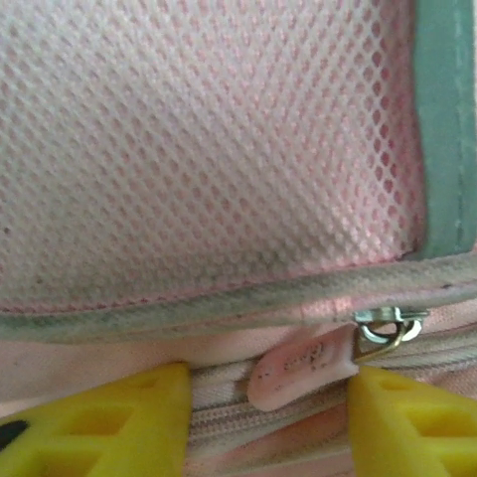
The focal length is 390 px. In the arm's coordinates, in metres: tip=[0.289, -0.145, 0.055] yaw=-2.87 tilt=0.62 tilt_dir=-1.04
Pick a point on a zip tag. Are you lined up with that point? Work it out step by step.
Zip tag: at (297, 368)
Spot straight below the gripper: (269, 384)
Offset right in the image ≈ 0.009 m
Offset up in the image ≈ 0.006 m
Image right, in the arm's axes = (cos(yaw), sin(yaw)) = (cos(-2.87), sin(-2.87)) = (-0.963, -0.268)
Image up, in the arm's axes = (-sin(yaw), cos(yaw)) = (0.268, -0.963)
Move = offset right × image right + offset up × image up = 0.009 × (-0.963, -0.268) + 0.006 × (0.268, -0.963) = (-0.007, -0.008) m
Target = tip + move = (0.289, -0.145) + (-0.007, -0.008) = (0.282, -0.153) m
Distance to move = √((-0.007)² + (-0.008)²) = 0.011 m
Lined up (within 0.02 m)? 0.011 < 0.02, so yes
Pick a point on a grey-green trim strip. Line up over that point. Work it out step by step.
Grey-green trim strip: at (443, 50)
Spot straight below the gripper: (269, 384)
Offset right in the image ≈ 0.034 m
Offset up in the image ≈ 0.058 m
Image right, in the arm's axes = (cos(yaw), sin(yaw)) = (cos(-2.87), sin(-2.87)) = (-0.963, -0.268)
Image up, in the arm's axes = (-sin(yaw), cos(yaw)) = (0.268, -0.963)
Move = offset right × image right + offset up × image up = 0.034 × (-0.963, -0.268) + 0.058 × (0.268, -0.963) = (-0.017, -0.065) m
Target = tip + move = (0.289, -0.145) + (-0.017, -0.065) = (0.272, -0.210) m
Distance to move = √((-0.017)² + (-0.065)²) = 0.067 m
Lined up already (within 0.02 m)? 0.067 ≥ 0.02, so no
